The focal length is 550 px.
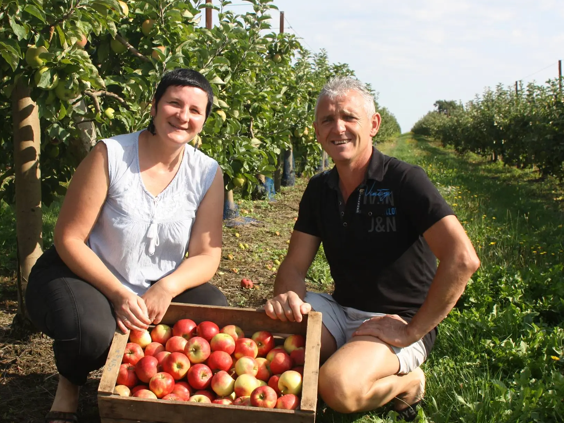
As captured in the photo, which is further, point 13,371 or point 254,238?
point 254,238

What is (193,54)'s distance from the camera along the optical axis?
11.4 ft

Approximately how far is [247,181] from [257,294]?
3.85 ft

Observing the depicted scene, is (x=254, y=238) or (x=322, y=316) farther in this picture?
(x=254, y=238)

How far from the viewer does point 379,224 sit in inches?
90.4

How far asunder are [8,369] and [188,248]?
113 centimetres

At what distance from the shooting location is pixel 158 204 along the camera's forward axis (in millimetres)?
2329

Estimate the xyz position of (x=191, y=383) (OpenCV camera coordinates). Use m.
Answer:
(-0.33, 0.62, 2.00)

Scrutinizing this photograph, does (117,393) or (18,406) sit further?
(18,406)

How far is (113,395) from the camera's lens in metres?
1.76

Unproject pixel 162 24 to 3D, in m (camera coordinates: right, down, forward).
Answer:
(-0.72, -1.12, 3.31)

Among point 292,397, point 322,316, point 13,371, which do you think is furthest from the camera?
point 13,371

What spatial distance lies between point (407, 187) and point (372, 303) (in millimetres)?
525

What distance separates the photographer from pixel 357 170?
2393 mm

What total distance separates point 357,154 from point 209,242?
744 mm

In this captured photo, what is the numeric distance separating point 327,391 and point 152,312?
728mm

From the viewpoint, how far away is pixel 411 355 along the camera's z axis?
2264mm

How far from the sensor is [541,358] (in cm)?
257

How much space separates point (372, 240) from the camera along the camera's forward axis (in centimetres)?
231

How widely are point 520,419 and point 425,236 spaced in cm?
78

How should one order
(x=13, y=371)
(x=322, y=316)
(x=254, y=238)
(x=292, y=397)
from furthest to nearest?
(x=254, y=238)
(x=13, y=371)
(x=322, y=316)
(x=292, y=397)

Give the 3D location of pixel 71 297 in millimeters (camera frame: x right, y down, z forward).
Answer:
(-794, 325, 2069)

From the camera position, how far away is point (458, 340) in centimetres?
287
